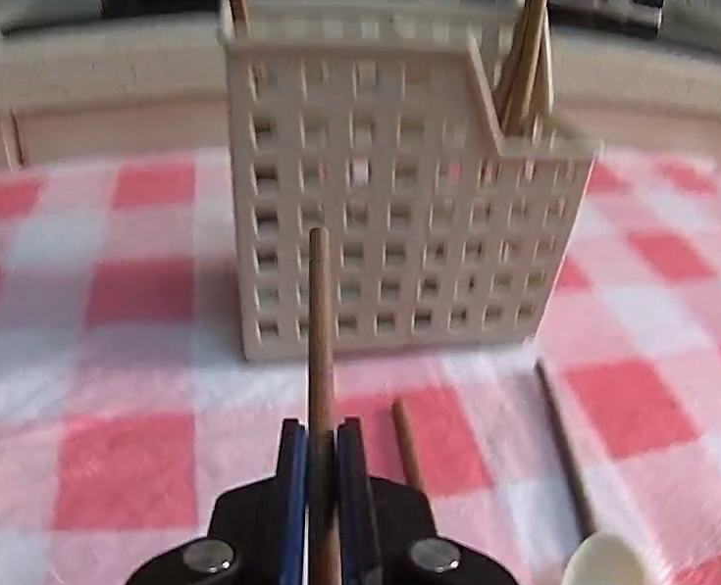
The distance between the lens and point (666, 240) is 15.6 in.
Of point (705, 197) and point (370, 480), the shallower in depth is point (370, 480).
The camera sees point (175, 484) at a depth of 8.4 in.
